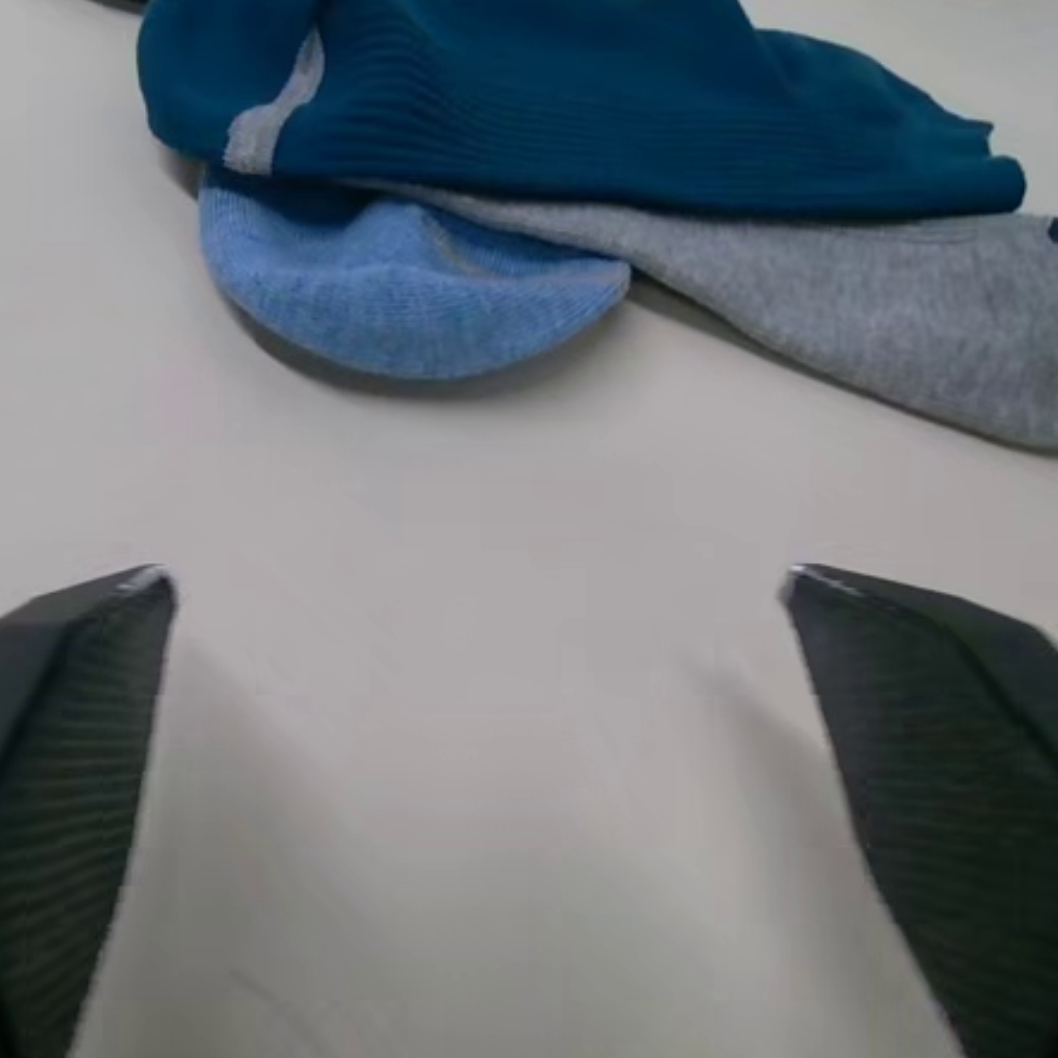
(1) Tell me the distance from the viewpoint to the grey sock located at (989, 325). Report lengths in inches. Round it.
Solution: I'd say 7 inches.
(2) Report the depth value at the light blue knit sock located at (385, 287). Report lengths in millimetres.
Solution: About 150 millimetres.
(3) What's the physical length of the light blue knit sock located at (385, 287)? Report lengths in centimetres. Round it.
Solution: Maybe 7 centimetres.
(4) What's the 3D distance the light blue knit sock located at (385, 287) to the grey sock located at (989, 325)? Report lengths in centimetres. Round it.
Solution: Estimated: 12 centimetres.
